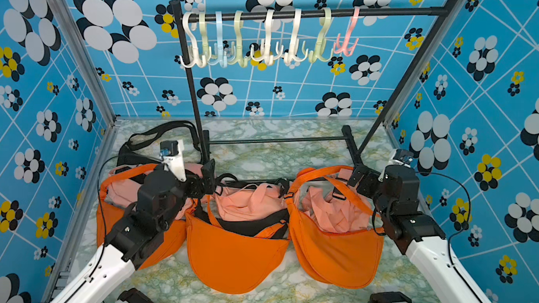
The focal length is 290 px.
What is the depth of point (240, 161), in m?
1.099
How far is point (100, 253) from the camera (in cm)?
49.4
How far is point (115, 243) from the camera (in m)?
0.509
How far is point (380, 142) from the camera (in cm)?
114.6
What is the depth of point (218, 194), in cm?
90.4
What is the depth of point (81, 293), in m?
0.452
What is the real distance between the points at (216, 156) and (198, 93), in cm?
27.7
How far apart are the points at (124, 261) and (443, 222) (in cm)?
98.7
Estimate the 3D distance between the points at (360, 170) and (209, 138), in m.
0.595
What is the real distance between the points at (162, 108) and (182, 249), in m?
0.615
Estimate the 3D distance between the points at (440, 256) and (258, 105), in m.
0.847
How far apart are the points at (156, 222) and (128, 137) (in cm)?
70.7
